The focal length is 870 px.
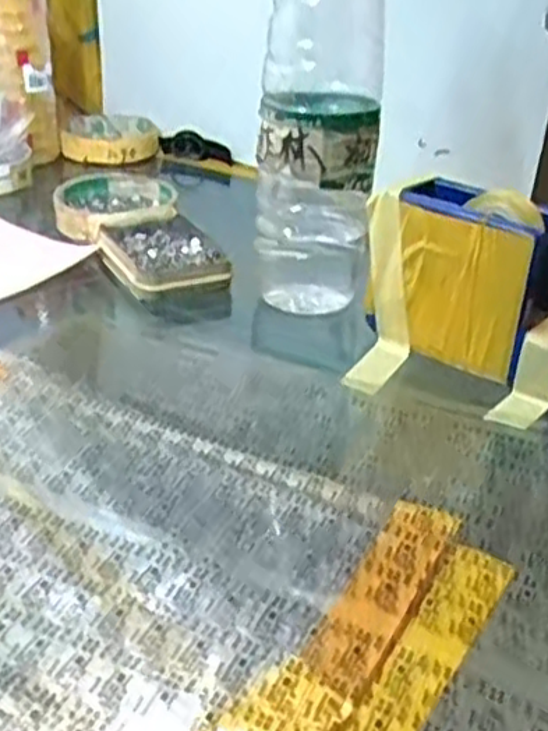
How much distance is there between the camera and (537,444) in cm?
38.5

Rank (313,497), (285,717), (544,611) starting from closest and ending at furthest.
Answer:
(285,717)
(544,611)
(313,497)

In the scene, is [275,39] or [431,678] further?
[275,39]

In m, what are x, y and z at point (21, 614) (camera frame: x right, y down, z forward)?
(-0.082, 0.081, 0.279)

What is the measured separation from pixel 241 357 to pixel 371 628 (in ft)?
0.956

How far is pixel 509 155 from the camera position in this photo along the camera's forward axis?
0.632 m

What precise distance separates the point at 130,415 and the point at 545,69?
38.4cm

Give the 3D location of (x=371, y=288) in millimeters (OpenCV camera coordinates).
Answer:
(54, -42, 477)

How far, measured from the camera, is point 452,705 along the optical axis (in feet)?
0.857

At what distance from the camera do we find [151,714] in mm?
246

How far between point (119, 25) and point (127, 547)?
2.007 feet

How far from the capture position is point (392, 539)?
31.9cm

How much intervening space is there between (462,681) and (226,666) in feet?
0.244

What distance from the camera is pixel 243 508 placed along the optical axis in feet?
1.089

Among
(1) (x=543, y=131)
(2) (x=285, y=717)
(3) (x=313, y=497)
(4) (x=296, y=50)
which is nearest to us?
(2) (x=285, y=717)

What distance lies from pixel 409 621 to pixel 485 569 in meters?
0.041

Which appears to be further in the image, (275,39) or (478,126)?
(478,126)

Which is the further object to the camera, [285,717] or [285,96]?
[285,96]

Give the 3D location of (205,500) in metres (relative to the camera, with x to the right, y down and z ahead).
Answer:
(-0.027, 0.053, 0.336)

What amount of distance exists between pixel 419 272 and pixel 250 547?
0.194m

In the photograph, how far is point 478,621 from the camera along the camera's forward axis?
0.290 metres

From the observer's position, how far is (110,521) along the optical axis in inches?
12.63

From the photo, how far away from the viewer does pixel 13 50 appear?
707mm
